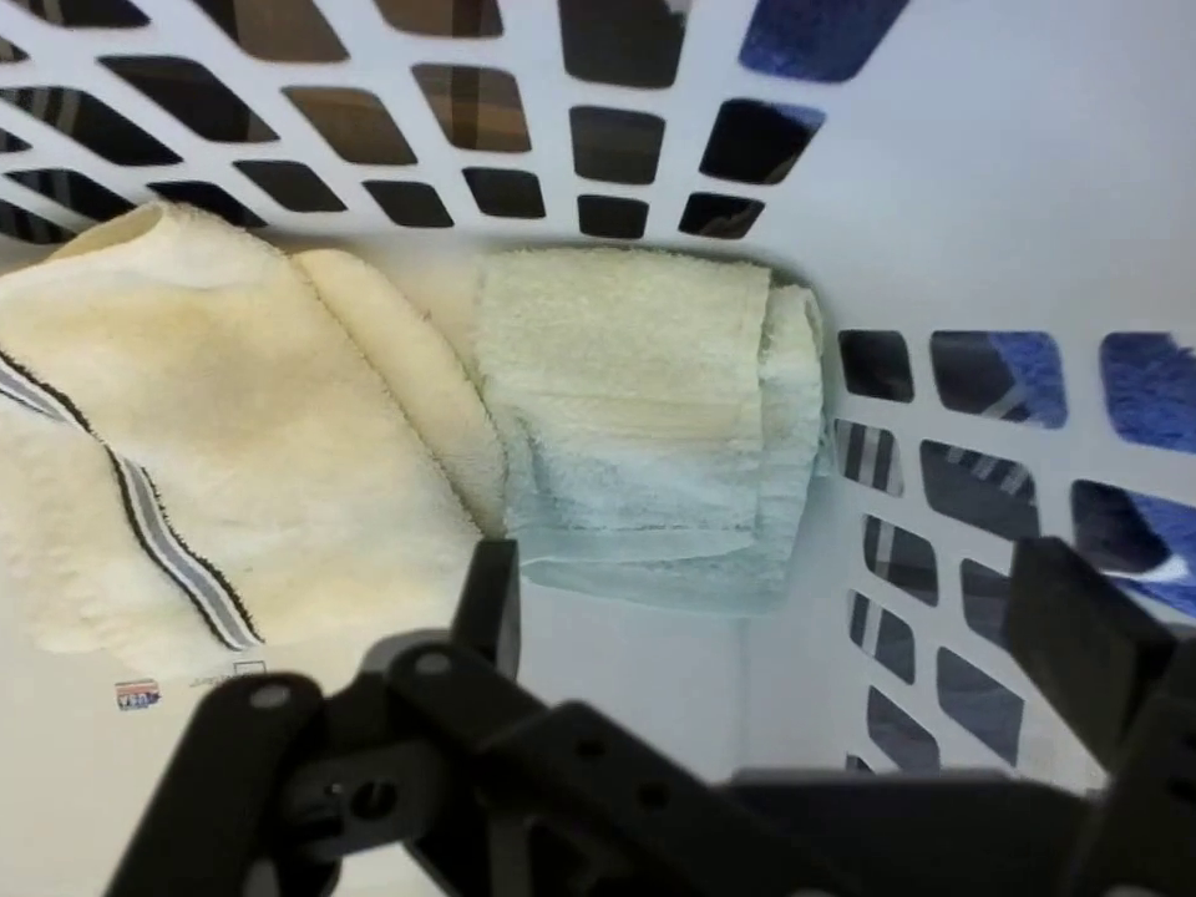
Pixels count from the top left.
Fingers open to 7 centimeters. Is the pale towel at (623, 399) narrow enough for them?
nope

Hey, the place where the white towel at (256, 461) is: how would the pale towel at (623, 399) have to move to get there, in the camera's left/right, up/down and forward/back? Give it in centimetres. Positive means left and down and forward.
[12.5, 2.2, -1.8]

